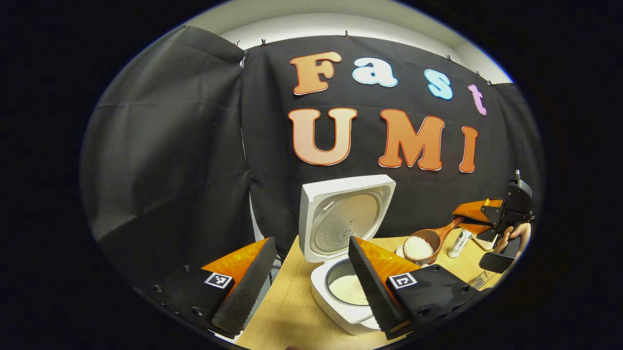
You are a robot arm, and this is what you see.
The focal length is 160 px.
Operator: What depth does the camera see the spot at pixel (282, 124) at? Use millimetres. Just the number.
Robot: 783
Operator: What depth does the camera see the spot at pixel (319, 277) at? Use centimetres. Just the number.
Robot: 31.0
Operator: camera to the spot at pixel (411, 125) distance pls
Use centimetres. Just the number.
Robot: 60.4
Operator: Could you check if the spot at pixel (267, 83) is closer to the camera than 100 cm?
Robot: Yes.
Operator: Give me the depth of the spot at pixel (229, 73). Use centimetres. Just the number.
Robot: 59.7
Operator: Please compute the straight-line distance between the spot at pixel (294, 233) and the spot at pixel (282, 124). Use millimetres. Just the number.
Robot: 766
